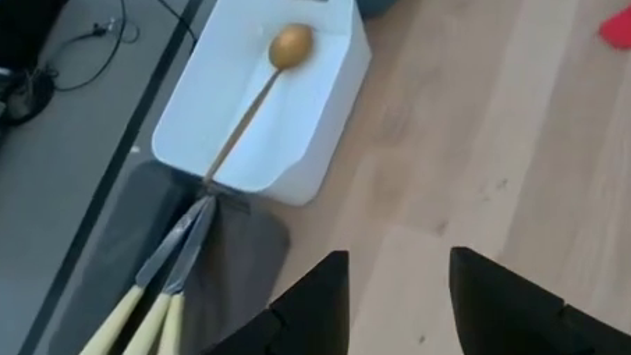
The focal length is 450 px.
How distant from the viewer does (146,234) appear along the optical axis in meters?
0.424

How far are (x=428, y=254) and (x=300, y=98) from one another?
203mm

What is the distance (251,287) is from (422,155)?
182mm

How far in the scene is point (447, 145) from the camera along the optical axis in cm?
38.2

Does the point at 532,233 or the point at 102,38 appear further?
the point at 102,38

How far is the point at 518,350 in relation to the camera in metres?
0.067

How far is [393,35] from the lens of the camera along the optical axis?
17.36 inches

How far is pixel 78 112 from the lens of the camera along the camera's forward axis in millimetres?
1923

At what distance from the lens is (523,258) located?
12.92 inches

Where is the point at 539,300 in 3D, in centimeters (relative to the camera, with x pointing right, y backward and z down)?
(3.8, -7.3, 2.1)

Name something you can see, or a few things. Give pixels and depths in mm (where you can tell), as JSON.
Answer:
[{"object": "white tub", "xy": [258, 84]}, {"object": "gold spoon", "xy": [291, 45], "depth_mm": 455}]

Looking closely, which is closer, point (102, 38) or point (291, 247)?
point (291, 247)

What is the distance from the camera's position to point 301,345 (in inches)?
2.45

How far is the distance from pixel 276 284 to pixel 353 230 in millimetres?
84

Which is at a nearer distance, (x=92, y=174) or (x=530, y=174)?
(x=530, y=174)

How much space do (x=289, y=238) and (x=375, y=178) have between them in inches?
3.75

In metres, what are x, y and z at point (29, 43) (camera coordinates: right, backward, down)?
(-1.292, -2.156, -0.607)

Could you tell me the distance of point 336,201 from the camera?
16.06 inches
